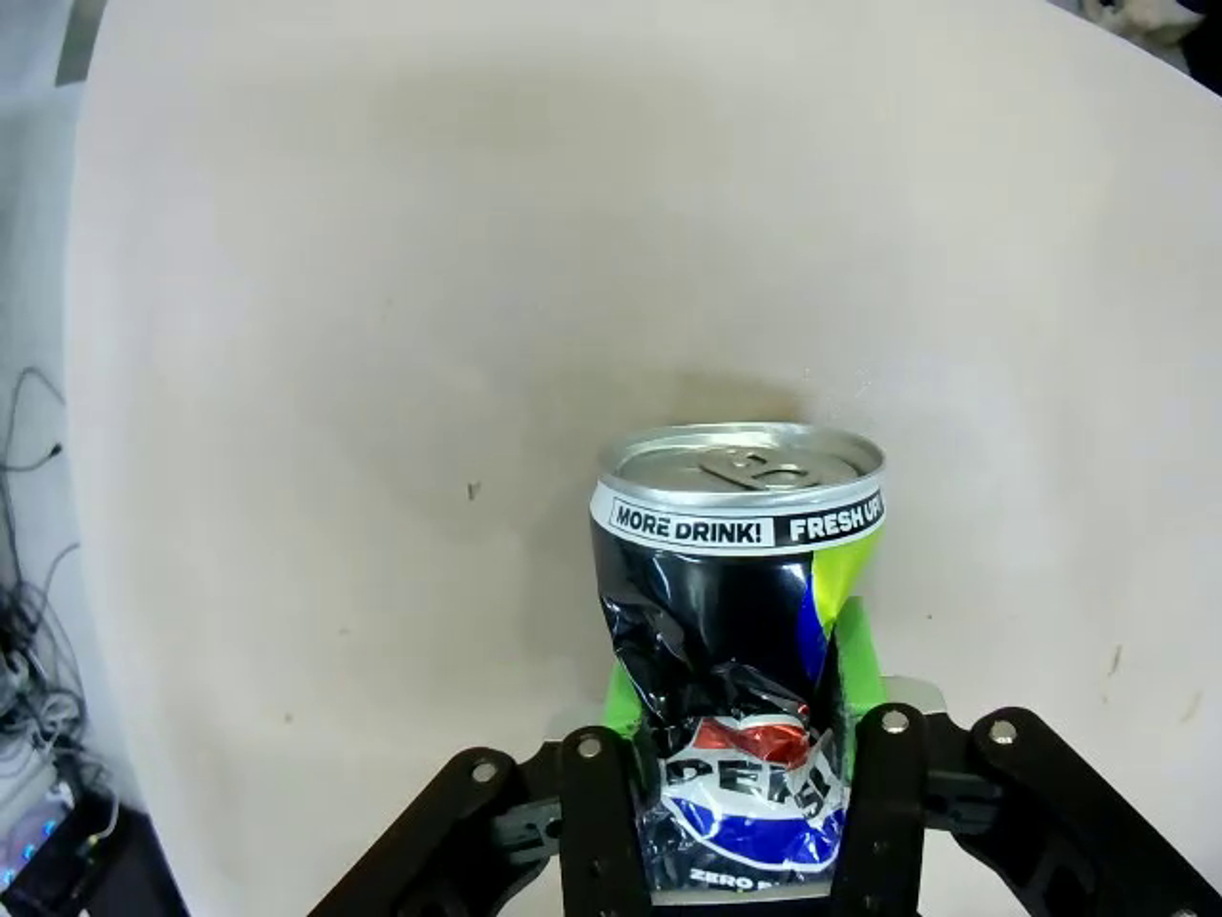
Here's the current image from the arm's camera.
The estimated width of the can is 2 inches.
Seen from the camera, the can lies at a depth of 4 inches.
